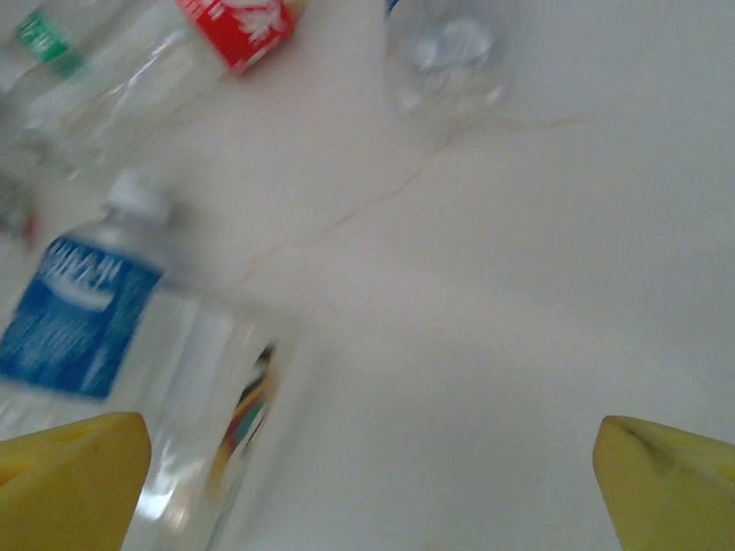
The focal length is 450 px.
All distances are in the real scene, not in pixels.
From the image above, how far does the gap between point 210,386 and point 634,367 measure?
0.185 meters

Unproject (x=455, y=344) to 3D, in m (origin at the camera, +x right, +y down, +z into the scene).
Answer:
(0.044, 0.034, 0.220)

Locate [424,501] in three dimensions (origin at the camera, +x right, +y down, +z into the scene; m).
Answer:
(0.028, 0.105, 0.210)

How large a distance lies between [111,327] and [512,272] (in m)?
0.191

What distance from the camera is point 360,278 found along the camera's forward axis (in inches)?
9.30

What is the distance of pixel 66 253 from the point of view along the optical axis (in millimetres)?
206

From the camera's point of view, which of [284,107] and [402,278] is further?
[284,107]

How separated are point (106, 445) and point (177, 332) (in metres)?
0.110

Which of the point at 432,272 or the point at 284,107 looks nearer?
the point at 432,272

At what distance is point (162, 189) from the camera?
9.43 inches

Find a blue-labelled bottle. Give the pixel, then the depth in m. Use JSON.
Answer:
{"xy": [79, 310], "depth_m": 0.201}

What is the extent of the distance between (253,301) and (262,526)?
0.114 meters

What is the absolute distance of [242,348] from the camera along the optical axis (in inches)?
7.19

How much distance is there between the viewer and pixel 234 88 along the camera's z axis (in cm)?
27.4

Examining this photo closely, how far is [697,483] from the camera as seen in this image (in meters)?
0.067

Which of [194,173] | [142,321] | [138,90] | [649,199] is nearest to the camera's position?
[142,321]

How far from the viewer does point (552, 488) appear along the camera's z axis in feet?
0.656

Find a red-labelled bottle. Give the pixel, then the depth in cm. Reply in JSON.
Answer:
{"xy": [237, 26], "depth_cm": 22.9}

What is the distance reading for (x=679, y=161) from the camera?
21.4cm
